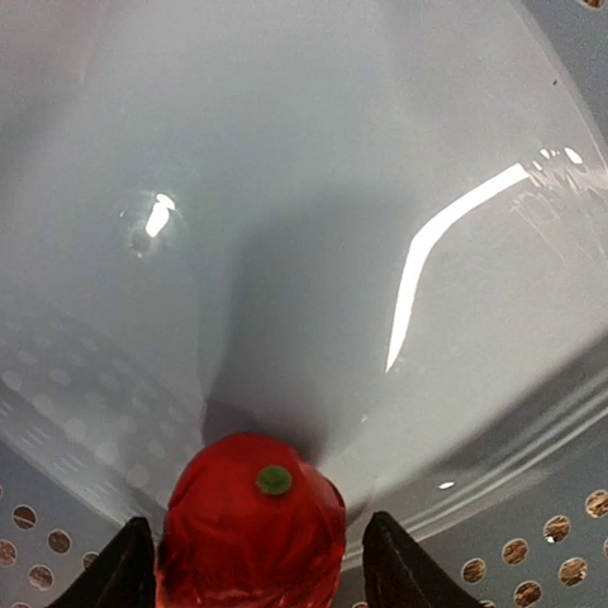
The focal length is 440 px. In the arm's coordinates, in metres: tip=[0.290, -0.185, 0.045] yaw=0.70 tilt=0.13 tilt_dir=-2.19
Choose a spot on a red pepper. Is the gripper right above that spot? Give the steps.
Red pepper: pixel (253, 538)
Going straight down, the gripper lands at: (272, 456)
Error right in the picture ≈ 0.001 m
Error up in the picture ≈ 0.016 m (as if seen from straight overhead; perspective puts the point's pixel below the landing spot)
Picture right, in the arm's axes = (cos(yaw), sin(yaw)) = (cos(0.70), sin(0.70)) = (0.765, 0.644)
Picture up, in the arm's axes = (-sin(yaw), cos(yaw)) = (-0.644, 0.765)
Move = error right · picture right + error up · picture up = 0.001 · (0.765, 0.644) + 0.016 · (-0.644, 0.765) = (-0.010, 0.013) m
Target = tip + move = (0.290, -0.185) + (-0.010, 0.013) = (0.280, -0.172) m
Length of the move = √((-0.010)² + 0.013²) = 0.016 m
Lined up (within 0.02 m)? 0.016 < 0.02, so yes
